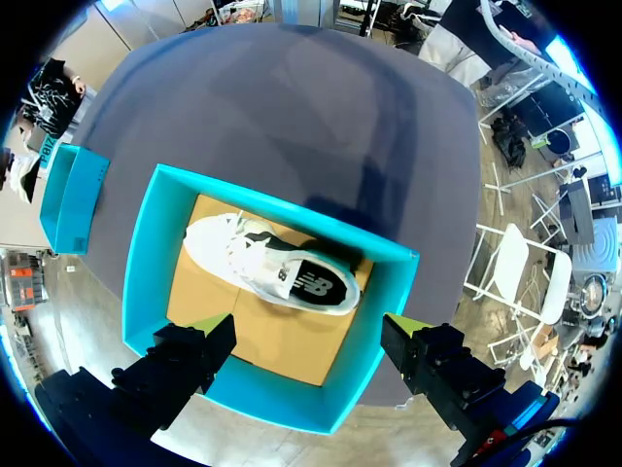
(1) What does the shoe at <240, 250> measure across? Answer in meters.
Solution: 0.080 m, roughly.
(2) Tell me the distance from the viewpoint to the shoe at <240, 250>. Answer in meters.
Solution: Close to 0.269 m.
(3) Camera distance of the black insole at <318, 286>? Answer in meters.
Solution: Its depth is about 0.304 m.
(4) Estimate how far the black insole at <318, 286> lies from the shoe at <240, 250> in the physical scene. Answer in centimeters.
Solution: Estimated: 12.6 cm.
